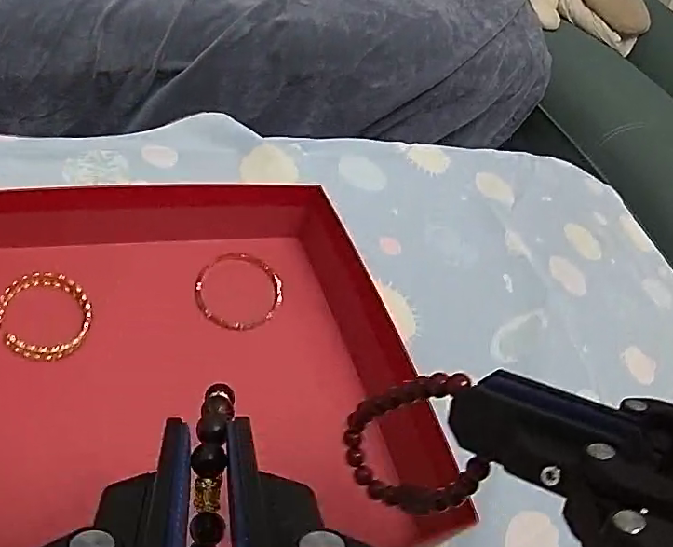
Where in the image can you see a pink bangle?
(239, 291)

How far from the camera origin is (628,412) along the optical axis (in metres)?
0.152

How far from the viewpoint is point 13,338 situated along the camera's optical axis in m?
0.273

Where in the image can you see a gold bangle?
(44, 319)

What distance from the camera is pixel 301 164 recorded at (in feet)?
1.589

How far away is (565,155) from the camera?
3.879 feet

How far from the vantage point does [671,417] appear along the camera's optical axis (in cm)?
14.7

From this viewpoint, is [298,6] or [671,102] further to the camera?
[671,102]

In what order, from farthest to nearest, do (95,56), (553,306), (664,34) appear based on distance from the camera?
(664,34) → (95,56) → (553,306)

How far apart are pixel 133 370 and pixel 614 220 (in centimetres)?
59.4

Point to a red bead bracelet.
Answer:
(402, 444)

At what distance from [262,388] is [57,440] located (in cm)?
11.9

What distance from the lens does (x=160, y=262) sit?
35.7 cm

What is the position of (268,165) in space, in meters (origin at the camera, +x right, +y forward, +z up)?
(-0.053, 0.455, 0.087)

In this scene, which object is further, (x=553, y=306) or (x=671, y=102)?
(x=671, y=102)

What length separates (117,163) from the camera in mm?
406

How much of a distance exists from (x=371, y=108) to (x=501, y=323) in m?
0.688

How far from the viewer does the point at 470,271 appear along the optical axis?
46.9 centimetres

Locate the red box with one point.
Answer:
[132, 426]

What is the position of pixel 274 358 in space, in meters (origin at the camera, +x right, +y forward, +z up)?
(-0.037, 0.339, -0.051)

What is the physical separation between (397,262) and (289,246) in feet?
0.294
